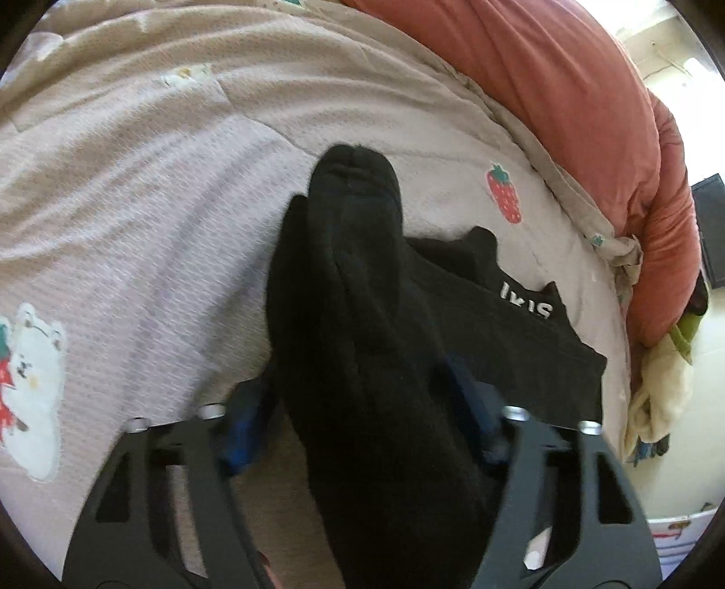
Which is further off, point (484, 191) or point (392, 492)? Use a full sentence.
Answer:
Given point (484, 191) and point (392, 492), the farther one from the lens is point (484, 191).
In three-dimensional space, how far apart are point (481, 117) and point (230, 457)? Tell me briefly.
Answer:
Straight-line distance, point (481, 117) to point (230, 457): 14.4 inches.
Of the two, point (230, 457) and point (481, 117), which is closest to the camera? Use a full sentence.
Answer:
Of point (230, 457) and point (481, 117), nearest the camera position is point (230, 457).
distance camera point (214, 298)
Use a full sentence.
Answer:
Along the camera's viewing axis, point (214, 298) is 4.2 inches out.
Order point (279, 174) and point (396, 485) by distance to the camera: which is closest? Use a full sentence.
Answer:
Between point (279, 174) and point (396, 485), the one closer to the camera is point (396, 485).
